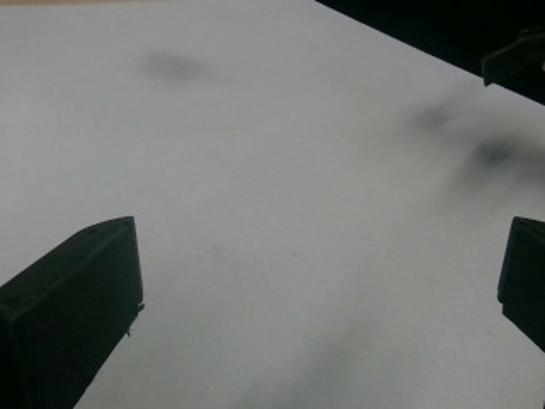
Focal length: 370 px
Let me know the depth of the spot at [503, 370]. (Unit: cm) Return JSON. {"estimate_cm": 18}
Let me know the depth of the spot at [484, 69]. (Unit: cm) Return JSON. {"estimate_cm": 30}
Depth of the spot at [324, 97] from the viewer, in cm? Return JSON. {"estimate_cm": 36}
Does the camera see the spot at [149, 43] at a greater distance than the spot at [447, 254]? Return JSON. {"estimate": true}
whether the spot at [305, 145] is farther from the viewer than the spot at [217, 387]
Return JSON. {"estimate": true}
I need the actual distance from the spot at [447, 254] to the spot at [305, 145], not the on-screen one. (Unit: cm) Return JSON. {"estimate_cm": 13}
